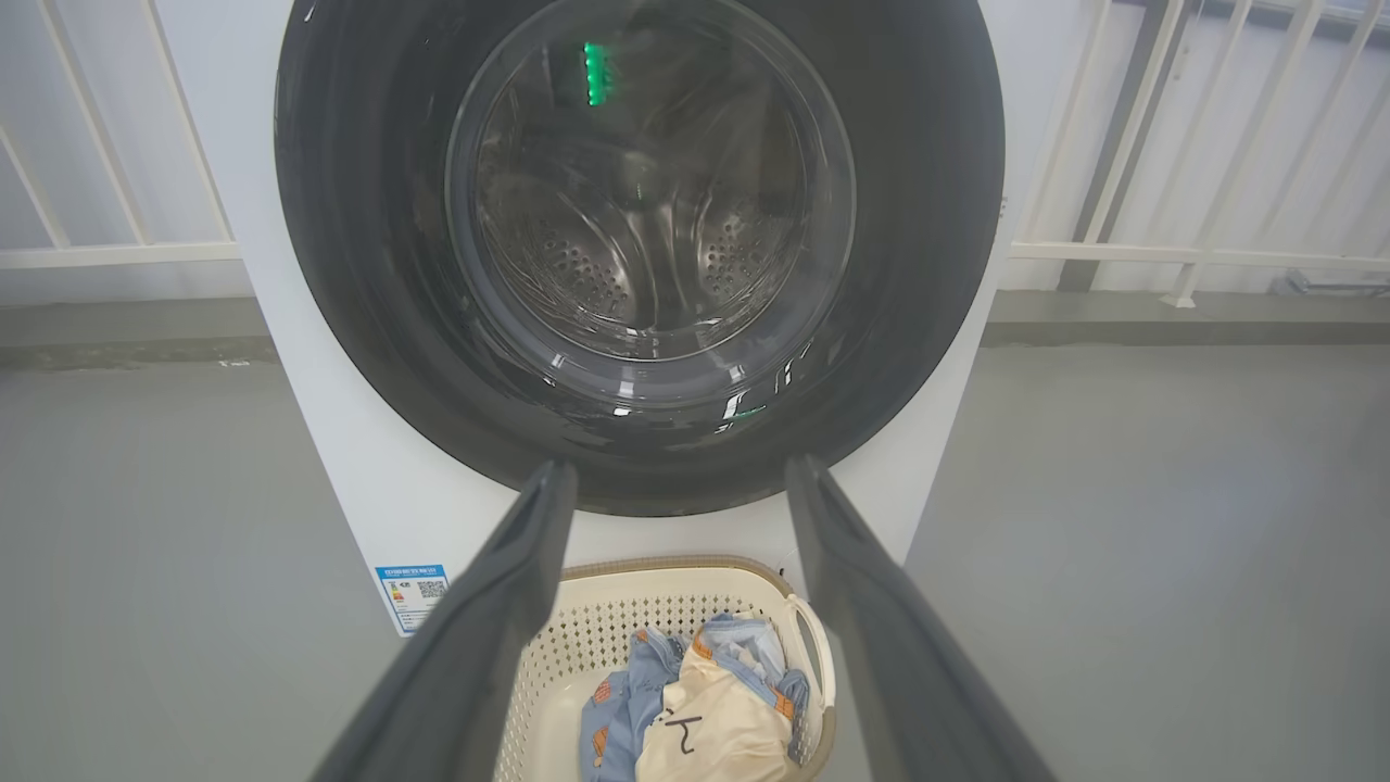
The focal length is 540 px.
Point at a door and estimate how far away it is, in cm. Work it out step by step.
Location: (922, 273)
Opposite edges: (298, 258), (986, 258)
Apparent size = 986 − 298 = 688 px
Physical size ≈ 45.9 cm
Depth = focal length × physical size ÷ apparent size = 540 × 45.9 ÷ 688 = 36.0 cm
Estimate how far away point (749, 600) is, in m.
0.531
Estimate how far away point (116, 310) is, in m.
1.122
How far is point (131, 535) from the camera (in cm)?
69.2
